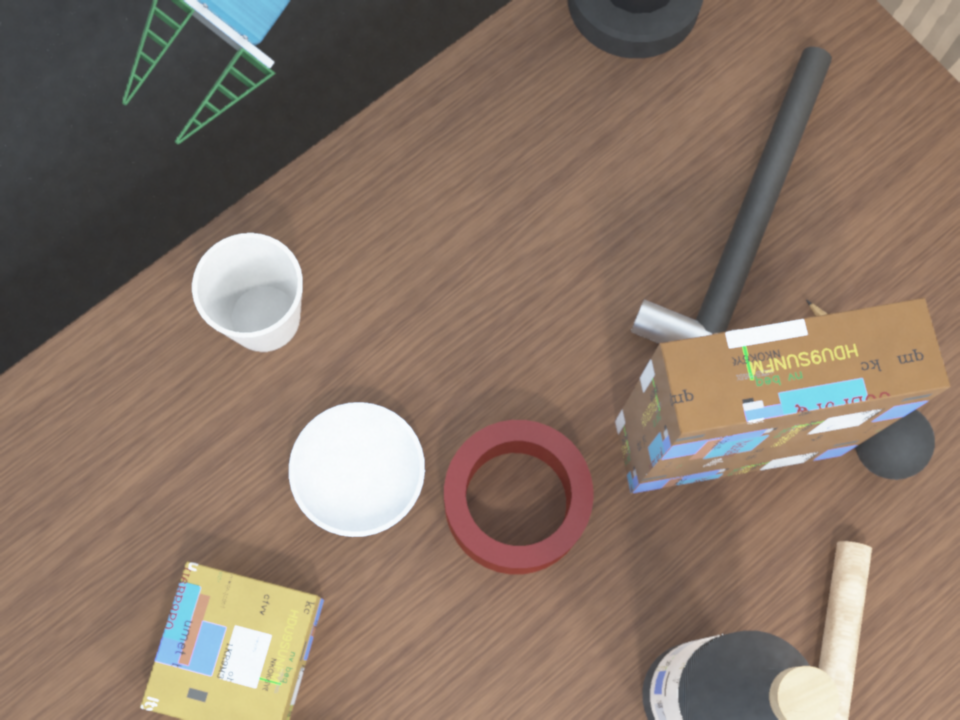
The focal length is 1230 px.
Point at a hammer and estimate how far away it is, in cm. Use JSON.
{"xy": [748, 215], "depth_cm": 96.1}
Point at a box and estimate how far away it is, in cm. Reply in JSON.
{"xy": [232, 648], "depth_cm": 84.9}
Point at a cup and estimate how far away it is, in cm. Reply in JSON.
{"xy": [250, 291], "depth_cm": 96.0}
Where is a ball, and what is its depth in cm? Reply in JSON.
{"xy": [899, 448], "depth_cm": 88.4}
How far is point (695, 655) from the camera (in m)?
0.73
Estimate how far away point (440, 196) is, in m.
0.99
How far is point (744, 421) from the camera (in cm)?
71.8
